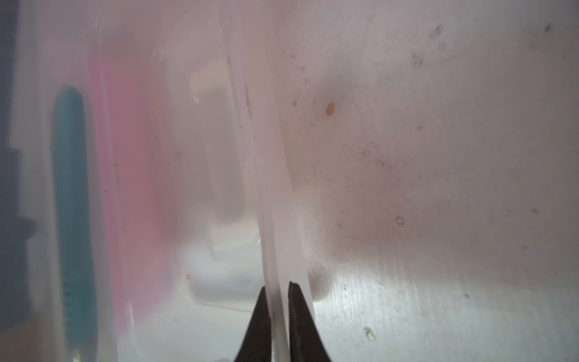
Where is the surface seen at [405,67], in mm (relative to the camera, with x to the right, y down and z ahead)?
(72, -59, 113)

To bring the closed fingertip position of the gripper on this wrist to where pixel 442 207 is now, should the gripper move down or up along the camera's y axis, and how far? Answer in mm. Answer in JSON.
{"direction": "up", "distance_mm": 37}

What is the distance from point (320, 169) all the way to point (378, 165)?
0.036 m

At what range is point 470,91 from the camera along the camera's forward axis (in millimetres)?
101

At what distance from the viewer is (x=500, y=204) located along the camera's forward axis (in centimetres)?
9.7

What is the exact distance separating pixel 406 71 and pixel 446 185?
6.2cm

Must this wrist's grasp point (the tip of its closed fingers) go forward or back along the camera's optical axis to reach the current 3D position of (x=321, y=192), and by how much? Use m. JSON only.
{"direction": "forward", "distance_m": 0.043}

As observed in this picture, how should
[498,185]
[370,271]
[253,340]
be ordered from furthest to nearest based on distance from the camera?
[370,271]
[498,185]
[253,340]

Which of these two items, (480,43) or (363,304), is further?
(363,304)

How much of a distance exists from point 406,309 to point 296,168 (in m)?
0.103

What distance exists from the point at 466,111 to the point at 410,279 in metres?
0.089

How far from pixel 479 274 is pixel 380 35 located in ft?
0.430

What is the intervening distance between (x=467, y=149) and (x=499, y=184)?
20 mm

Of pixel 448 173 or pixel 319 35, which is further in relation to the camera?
pixel 319 35

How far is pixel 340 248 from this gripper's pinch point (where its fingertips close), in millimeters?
58

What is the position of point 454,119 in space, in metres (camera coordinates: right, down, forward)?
(0.091, -0.029, 0.104)

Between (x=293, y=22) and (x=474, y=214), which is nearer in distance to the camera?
(x=474, y=214)

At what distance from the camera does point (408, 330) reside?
0.382ft

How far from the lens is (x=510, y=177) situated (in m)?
0.095

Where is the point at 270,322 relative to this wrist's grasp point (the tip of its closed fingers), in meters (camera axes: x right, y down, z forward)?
(-0.002, -0.004, -0.024)

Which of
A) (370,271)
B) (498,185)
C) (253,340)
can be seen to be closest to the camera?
(253,340)

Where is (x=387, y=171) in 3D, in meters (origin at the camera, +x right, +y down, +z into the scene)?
(0.064, -0.005, 0.119)

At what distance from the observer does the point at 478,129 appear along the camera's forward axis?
100 millimetres

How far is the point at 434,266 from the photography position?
4.33 inches

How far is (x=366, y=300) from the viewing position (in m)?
0.127

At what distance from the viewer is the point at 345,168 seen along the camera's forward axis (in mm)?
130

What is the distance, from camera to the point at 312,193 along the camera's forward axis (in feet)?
0.460
